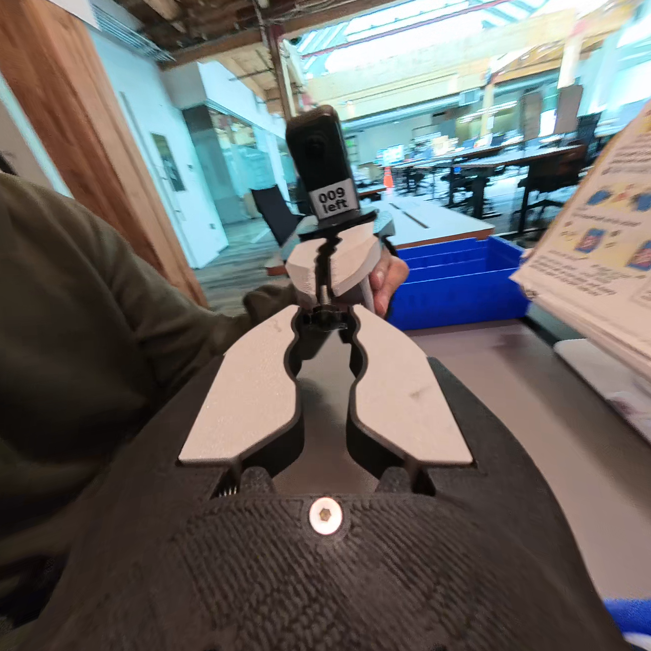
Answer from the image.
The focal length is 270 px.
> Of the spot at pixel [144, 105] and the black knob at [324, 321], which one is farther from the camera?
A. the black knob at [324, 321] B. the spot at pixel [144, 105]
B. the spot at pixel [144, 105]
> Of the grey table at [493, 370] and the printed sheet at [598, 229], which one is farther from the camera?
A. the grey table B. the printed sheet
A. the grey table
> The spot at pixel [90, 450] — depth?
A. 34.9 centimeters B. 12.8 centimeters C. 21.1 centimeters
A. 34.9 centimeters
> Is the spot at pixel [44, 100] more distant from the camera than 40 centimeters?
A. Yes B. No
A. Yes
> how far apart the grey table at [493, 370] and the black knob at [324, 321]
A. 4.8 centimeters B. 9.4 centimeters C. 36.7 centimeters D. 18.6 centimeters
C. 36.7 centimeters
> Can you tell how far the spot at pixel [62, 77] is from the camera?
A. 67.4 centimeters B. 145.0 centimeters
A. 67.4 centimeters
